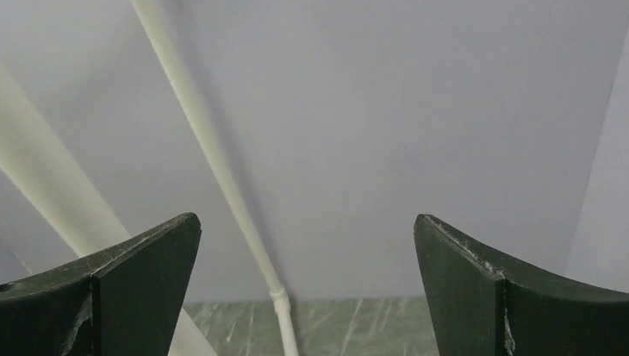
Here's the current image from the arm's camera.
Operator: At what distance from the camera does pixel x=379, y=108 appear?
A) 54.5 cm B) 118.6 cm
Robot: A
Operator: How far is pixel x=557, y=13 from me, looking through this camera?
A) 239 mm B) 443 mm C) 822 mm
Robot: B
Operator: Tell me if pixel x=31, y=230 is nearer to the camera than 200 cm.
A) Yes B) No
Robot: A
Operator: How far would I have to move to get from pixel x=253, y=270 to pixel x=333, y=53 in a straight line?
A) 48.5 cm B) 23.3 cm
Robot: A
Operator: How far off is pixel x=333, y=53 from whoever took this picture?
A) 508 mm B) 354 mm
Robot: A
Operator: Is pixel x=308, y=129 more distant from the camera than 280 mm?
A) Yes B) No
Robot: A
